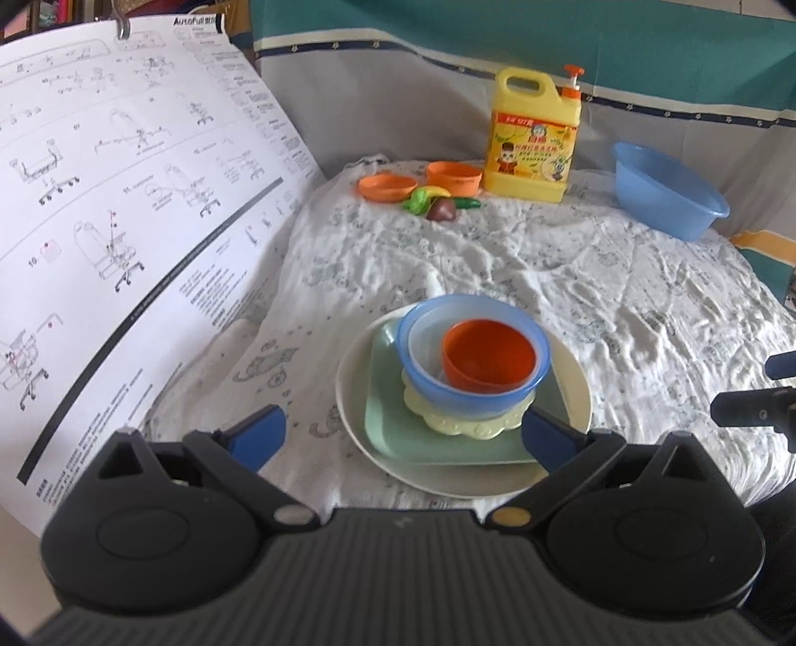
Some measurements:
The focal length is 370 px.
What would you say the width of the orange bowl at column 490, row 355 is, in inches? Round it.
Just about 3 inches.
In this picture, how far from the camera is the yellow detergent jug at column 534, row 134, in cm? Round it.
Estimated at 52 centimetres.
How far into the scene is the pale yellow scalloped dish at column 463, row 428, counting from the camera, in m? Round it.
0.23 metres, roughly.
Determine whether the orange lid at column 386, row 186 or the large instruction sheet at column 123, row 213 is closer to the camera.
Going with the large instruction sheet.
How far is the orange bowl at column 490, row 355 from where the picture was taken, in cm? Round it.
The orange bowl at column 490, row 355 sits about 26 centimetres away.
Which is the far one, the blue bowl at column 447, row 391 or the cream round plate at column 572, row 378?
The cream round plate is further away.
